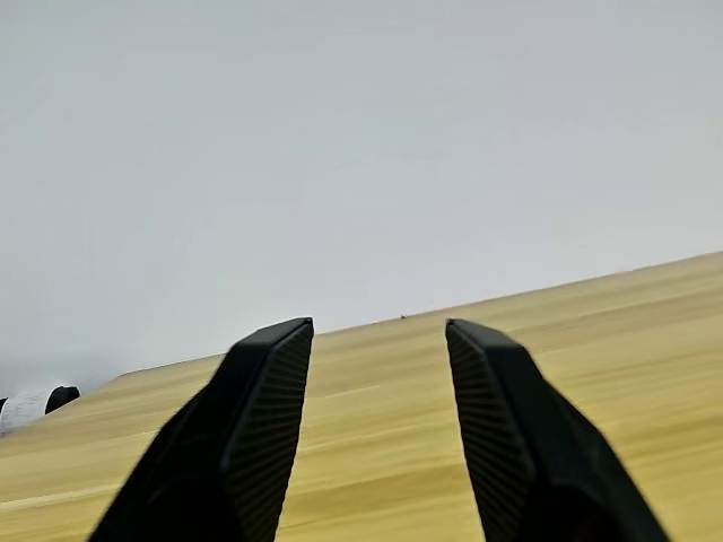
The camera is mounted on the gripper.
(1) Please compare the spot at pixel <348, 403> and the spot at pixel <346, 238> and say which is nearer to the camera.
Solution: Pretty sure it's the spot at pixel <348, 403>.
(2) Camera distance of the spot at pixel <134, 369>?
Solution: Roughly 760 millimetres from the viewpoint.
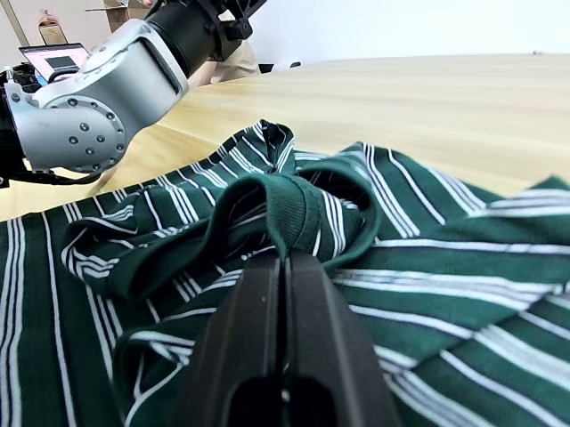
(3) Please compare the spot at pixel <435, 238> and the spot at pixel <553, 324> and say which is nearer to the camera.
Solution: Pretty sure it's the spot at pixel <553, 324>.
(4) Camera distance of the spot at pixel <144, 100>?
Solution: Roughly 221 millimetres from the viewpoint.
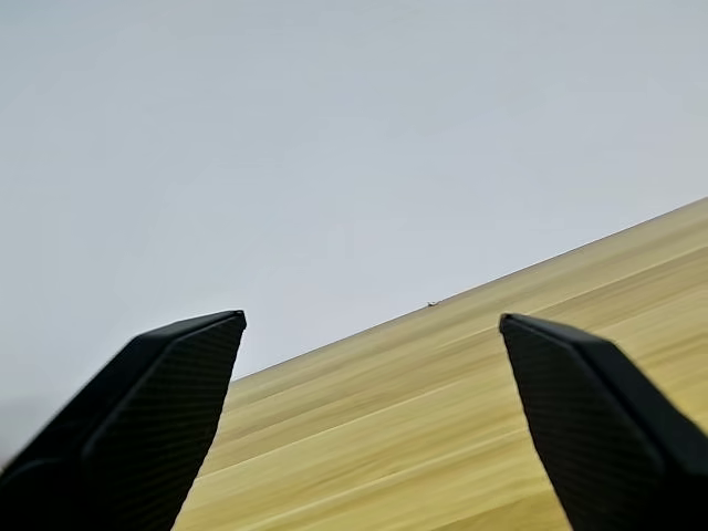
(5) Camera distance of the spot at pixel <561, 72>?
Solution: Roughly 608 millimetres from the viewpoint.
